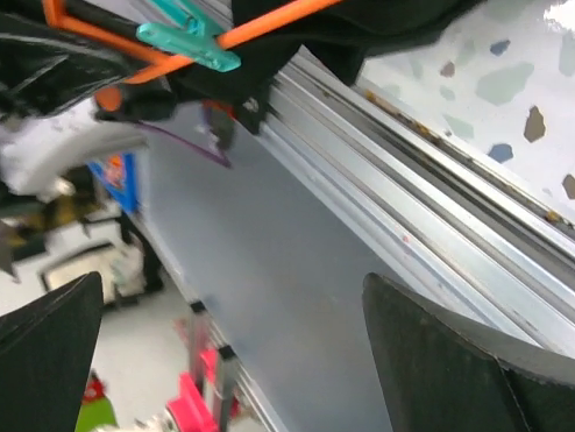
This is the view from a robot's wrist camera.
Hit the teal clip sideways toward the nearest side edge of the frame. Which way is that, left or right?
left

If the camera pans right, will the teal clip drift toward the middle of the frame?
no

